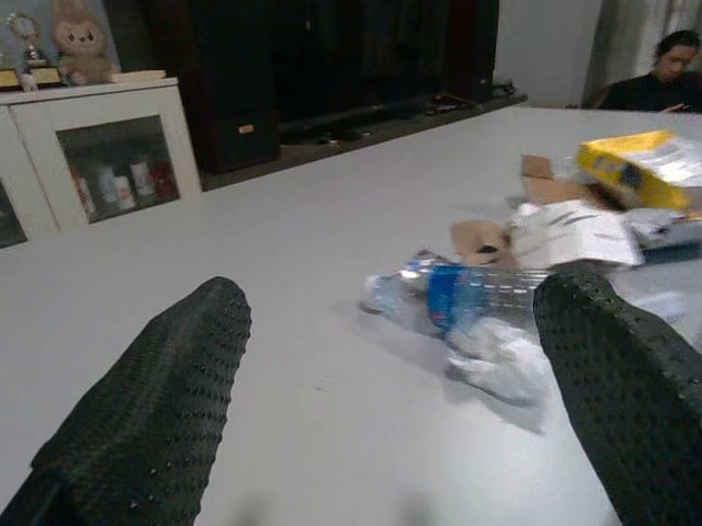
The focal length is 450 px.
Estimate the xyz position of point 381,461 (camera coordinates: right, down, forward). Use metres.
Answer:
(0.014, 0.107, 0.241)

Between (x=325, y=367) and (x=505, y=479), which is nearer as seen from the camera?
(x=505, y=479)

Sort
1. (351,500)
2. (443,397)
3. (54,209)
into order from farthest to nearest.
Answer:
(54,209) → (443,397) → (351,500)

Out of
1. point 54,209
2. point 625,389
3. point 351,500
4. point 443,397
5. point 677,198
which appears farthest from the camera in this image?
point 54,209

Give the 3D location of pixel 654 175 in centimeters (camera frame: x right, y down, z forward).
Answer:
(31.5, -9.3, 46.4)

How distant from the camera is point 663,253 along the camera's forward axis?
44.0 cm

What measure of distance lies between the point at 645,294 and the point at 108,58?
1335mm

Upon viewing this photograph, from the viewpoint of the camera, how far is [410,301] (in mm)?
386

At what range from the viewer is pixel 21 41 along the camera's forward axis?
1087mm

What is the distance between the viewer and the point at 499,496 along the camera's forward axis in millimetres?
217

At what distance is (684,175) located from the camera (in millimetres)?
503

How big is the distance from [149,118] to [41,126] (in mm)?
221

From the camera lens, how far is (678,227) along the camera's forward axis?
384mm

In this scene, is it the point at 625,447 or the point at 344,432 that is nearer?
the point at 625,447

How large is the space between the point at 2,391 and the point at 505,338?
35.8cm

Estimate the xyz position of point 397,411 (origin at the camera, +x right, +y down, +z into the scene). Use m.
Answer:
(0.026, 0.090, 0.273)

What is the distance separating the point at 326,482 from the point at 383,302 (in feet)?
0.564

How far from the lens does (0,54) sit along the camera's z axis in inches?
42.10

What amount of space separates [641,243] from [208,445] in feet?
1.420

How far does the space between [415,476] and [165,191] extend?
3.538 feet

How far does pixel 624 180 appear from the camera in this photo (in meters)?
0.505

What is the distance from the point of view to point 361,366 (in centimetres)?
31.5

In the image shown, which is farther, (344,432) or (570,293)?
(344,432)
